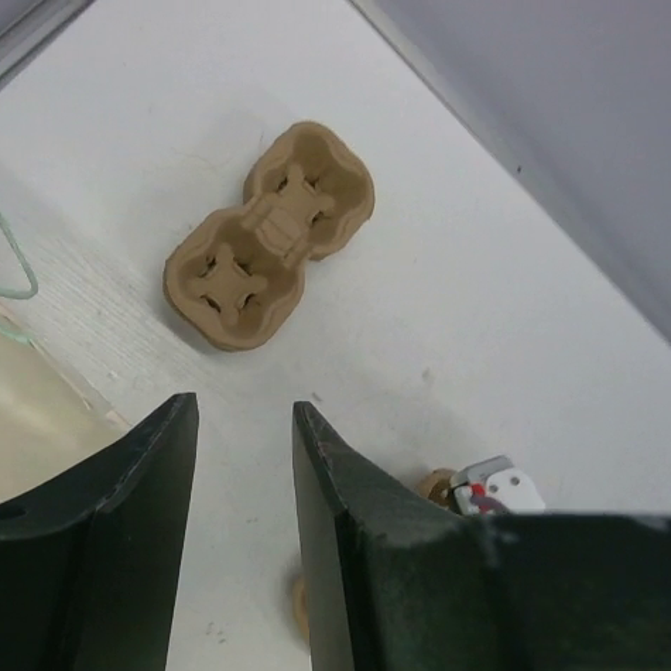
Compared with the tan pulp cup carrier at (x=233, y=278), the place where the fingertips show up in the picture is lower.
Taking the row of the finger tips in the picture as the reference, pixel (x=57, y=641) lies below it.
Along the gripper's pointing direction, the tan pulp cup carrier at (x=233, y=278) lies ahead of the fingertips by 27.8cm.
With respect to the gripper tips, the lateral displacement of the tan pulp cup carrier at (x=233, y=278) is 2.4cm to the left.
